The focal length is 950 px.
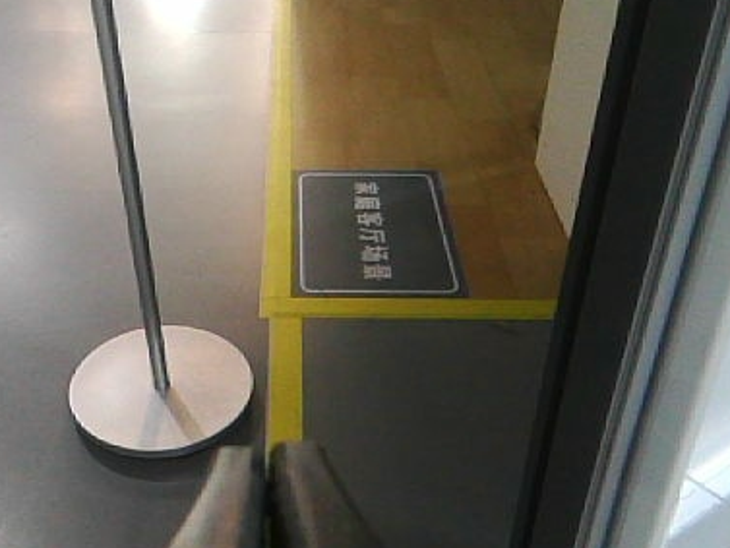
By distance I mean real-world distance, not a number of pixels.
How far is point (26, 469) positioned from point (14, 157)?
932 millimetres

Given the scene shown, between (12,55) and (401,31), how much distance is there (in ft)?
3.482

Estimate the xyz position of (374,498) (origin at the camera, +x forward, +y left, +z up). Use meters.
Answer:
(1.301, -0.012, -0.304)

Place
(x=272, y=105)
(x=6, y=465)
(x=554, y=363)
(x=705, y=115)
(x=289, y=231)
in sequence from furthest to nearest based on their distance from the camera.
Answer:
1. (x=272, y=105)
2. (x=289, y=231)
3. (x=6, y=465)
4. (x=554, y=363)
5. (x=705, y=115)

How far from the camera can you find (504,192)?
196.2 centimetres

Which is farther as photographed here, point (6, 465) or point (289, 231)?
point (289, 231)

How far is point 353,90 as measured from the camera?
7.696ft

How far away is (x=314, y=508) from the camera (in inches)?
3.99

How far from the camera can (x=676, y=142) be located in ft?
1.721

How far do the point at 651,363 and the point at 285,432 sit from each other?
34.73 inches

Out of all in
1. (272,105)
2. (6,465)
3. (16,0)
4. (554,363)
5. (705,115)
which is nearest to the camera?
(705,115)

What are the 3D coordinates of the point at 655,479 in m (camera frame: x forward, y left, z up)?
(0.651, -0.188, -0.134)

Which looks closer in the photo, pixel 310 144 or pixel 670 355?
pixel 670 355

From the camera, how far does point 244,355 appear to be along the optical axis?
5.003ft

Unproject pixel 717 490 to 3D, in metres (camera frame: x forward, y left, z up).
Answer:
(0.738, -0.256, -0.159)

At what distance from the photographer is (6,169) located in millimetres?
1971

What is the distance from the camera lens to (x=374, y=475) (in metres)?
1.334

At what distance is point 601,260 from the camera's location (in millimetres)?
600

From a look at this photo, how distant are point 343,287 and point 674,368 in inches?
43.60

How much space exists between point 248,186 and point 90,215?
1.092ft

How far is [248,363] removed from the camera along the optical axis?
1519mm

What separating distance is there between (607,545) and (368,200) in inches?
50.40

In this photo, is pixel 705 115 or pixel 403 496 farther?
pixel 403 496
